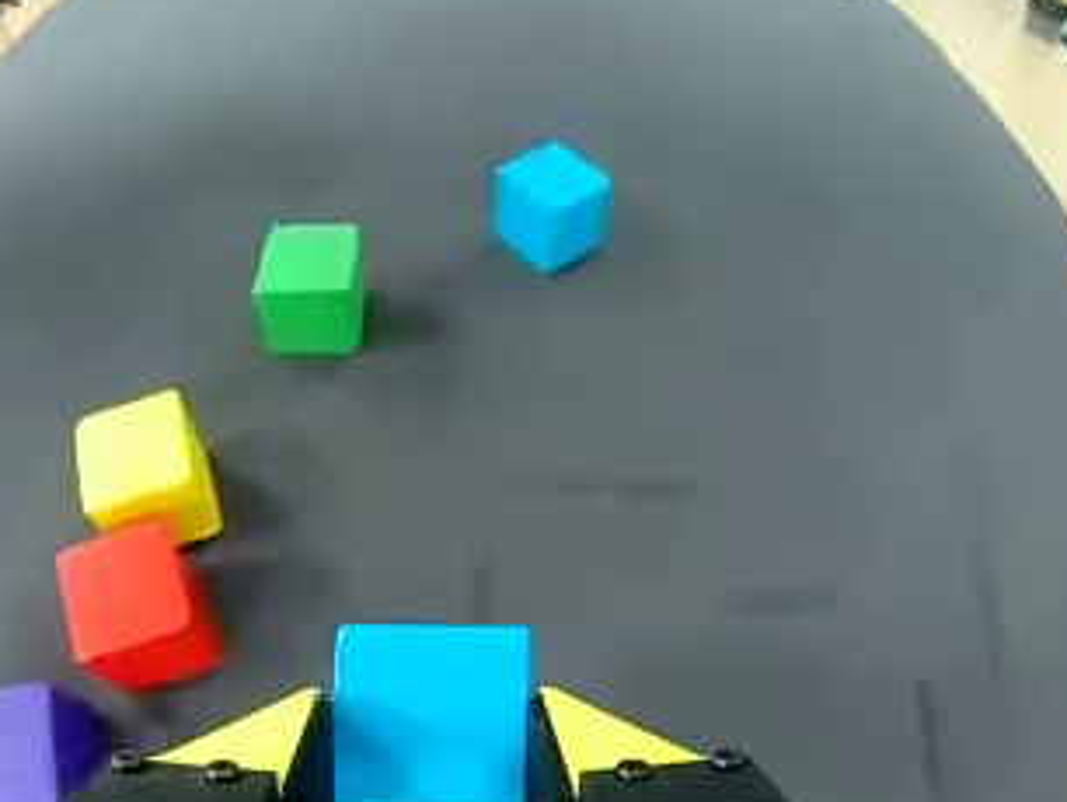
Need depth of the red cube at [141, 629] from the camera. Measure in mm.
The camera is 153 millimeters from the red cube at [141, 629].
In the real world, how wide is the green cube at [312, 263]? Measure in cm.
Maybe 3.3 centimeters.
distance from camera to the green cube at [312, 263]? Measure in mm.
219 millimeters.
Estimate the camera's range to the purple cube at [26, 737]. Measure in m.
0.135 meters.
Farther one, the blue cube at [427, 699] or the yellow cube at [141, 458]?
The yellow cube.
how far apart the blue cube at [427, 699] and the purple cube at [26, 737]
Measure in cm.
It comes to 10.2 centimeters.
